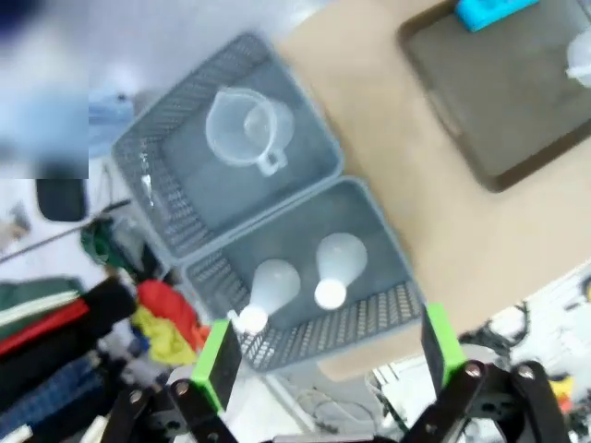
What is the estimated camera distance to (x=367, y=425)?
5.700 feet

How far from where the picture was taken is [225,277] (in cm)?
57.3

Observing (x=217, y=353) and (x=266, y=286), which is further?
(x=266, y=286)

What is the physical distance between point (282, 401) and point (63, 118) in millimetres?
1841

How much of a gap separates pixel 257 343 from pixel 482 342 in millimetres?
504

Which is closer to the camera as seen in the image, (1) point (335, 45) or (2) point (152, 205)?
(1) point (335, 45)

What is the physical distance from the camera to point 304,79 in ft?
1.607

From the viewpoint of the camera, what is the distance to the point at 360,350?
2.002 ft

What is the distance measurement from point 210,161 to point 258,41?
22.6 centimetres

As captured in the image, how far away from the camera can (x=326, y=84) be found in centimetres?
48.4

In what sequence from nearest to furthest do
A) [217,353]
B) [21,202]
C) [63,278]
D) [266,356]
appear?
[217,353], [266,356], [63,278], [21,202]

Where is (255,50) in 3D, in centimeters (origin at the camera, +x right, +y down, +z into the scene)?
(-6.2, -25.3, 43.3)

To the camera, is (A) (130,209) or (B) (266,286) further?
(A) (130,209)

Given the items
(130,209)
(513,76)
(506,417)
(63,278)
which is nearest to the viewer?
(506,417)

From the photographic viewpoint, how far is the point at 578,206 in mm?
433

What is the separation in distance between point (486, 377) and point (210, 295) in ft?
1.578

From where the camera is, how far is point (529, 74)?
394 mm

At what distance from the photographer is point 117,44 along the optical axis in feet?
4.811

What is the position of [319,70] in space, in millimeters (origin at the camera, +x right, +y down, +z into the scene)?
(32, -241, 480)

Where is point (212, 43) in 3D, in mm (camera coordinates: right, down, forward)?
(-399, -851, 1369)

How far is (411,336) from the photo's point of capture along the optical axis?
57.5cm

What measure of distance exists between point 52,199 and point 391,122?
5.224 feet

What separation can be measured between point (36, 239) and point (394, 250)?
2.698 meters
